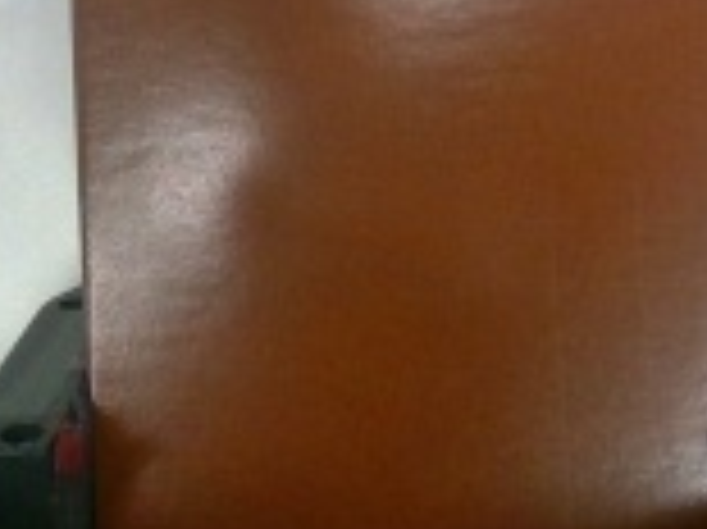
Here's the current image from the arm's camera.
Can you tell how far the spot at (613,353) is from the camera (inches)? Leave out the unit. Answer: 3.3
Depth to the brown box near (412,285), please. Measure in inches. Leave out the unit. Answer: 3.3
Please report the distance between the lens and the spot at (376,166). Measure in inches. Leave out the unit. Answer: 3.4
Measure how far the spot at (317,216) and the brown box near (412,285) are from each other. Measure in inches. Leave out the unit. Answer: 0.4
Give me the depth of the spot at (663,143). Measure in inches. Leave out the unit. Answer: 3.4
